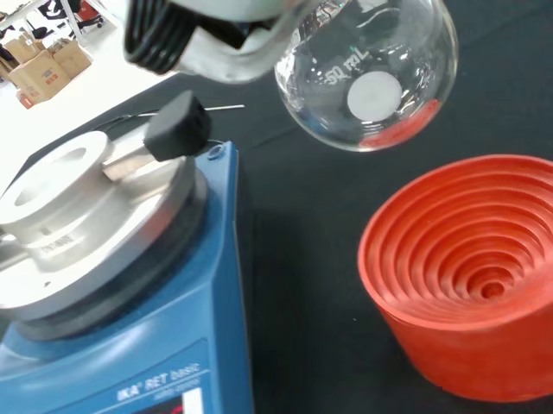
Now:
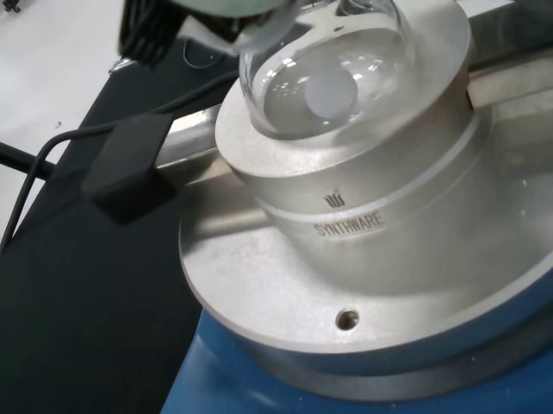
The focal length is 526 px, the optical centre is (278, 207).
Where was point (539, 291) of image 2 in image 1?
[126, 251]
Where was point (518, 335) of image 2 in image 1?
[135, 280]
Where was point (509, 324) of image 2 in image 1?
[119, 270]
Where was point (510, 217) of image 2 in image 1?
[122, 225]
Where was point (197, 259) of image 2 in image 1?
out of view
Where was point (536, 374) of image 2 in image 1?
[150, 300]
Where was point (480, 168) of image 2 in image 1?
[119, 208]
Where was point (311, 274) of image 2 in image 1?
[40, 272]
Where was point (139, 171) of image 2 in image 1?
out of view
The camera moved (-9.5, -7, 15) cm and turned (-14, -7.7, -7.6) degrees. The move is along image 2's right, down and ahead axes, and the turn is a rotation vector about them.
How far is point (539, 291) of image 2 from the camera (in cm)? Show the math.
Match in image 1: (126, 251)
Lens distortion: small
Without the rotation = (126, 251) rotated by (14, 7.7, 7.6) degrees = (203, 107)
Parallax in x = 203 − 539 = -336 px
Pixels from centre = 203 − 278 = -75 px
Depth = (focal length × move right − pixels from centre × move ahead) ÷ parallax = (526 × (-9.5) − (-75) × 15) ÷ (-336) = (-4997 − (-1125)) ÷ (-336) = -3872 ÷ (-336) = 11.5 cm
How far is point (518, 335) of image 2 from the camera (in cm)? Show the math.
Match in image 1: (135, 280)
Lens distortion: small
Without the rotation = (135, 280) rotated by (14, 7.7, 7.6) degrees = (209, 136)
Parallax in x = 209 − 518 = -309 px
Pixels from centre = 209 − 278 = -69 px
Depth = (focal length × move right − pixels from centre × move ahead) ÷ parallax = (526 × (-9.5) − (-69) × 15) ÷ (-309) = (-4997 − (-1035)) ÷ (-309) = -3962 ÷ (-309) = 12.8 cm
